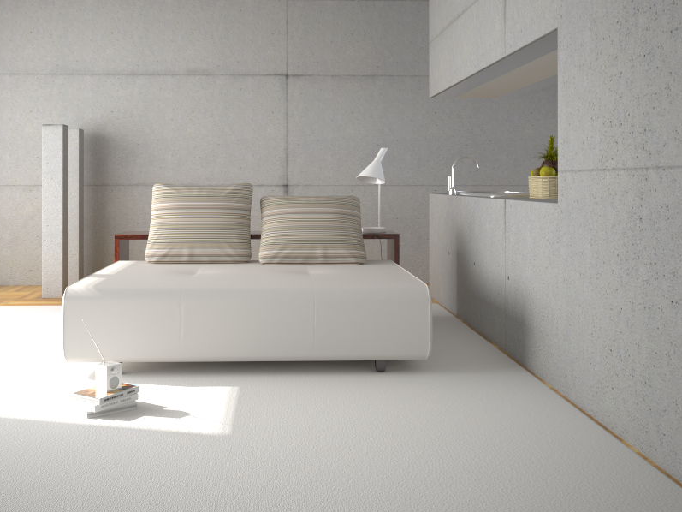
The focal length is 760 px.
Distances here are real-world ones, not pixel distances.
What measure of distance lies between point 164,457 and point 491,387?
1921 mm

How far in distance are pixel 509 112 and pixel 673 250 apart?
5.73 metres

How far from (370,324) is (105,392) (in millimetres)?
1541

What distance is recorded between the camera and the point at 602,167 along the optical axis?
356 centimetres

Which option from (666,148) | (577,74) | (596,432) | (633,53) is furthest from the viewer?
(577,74)

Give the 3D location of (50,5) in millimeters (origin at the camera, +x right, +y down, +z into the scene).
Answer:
(-3183, -2728, 7911)

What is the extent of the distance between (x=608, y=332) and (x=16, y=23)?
7.04m

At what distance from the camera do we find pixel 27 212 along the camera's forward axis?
8114 millimetres

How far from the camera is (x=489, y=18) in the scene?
531cm

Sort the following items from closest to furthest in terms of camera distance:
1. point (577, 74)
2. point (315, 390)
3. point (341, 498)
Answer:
point (341, 498) → point (577, 74) → point (315, 390)

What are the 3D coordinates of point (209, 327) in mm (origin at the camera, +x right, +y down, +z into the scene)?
(-762, 410, 4396)

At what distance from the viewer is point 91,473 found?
2988 millimetres

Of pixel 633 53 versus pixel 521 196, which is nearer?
pixel 633 53

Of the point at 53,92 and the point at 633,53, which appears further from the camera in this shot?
the point at 53,92

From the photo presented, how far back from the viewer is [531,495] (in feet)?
9.40

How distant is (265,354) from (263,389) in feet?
1.00

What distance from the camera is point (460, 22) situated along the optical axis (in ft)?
20.1

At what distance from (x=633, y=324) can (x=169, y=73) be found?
6.14 metres

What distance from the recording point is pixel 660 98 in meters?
3.01

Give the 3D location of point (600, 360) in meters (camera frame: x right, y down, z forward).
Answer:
(1.21, 0.48, 3.68)

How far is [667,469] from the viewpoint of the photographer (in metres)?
3.10

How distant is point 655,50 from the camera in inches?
119

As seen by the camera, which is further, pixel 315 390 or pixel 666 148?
pixel 315 390
